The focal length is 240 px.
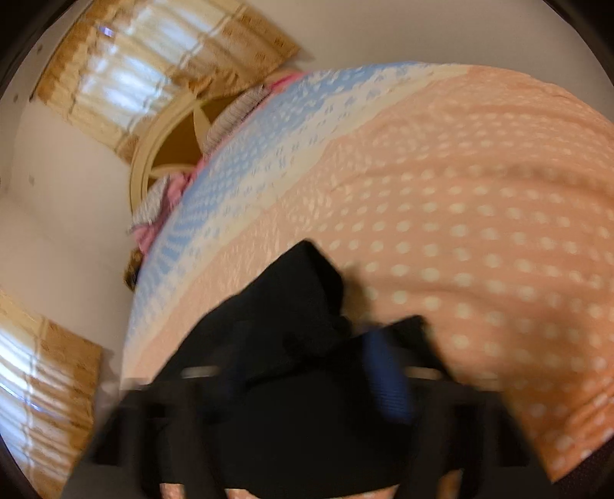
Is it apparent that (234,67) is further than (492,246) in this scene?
Yes

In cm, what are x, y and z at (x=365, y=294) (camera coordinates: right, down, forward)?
(4.5, 2.4, 18.4)

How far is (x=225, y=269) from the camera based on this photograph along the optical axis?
40.5 cm

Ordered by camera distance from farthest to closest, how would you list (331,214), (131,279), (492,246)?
1. (131,279)
2. (331,214)
3. (492,246)

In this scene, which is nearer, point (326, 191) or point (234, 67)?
point (326, 191)

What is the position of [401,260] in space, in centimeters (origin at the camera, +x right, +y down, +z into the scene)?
(7.2, -0.4, 17.6)

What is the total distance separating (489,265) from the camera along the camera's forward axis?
0.411ft

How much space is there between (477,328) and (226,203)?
60.6 centimetres

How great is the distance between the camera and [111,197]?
146.1cm

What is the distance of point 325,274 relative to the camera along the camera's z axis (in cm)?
17.2

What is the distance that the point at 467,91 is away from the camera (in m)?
0.21

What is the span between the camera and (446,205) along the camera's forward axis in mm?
166

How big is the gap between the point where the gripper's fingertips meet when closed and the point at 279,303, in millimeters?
37

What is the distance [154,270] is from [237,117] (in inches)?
39.85

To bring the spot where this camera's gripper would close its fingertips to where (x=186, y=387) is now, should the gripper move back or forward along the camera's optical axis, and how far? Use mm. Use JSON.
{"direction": "back", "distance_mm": 63}

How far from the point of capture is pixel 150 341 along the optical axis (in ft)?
1.91

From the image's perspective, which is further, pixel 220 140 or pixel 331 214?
pixel 220 140

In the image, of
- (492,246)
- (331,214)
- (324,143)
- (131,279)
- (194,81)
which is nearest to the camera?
(492,246)

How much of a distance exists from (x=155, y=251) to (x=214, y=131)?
85.1 cm

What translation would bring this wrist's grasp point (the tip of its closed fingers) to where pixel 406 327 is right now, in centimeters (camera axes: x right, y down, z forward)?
(6.0, 0.3, 0.5)

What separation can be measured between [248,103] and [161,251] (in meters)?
1.02

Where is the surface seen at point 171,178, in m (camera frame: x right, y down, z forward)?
(-0.909, -0.573, 1.301)

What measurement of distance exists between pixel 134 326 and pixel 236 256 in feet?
2.83

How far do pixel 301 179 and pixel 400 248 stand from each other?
0.25 metres

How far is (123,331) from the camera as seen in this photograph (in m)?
1.57

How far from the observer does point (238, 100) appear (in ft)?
4.01

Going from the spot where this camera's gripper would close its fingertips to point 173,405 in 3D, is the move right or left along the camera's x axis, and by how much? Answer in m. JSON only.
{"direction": "left", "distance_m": 0.046}
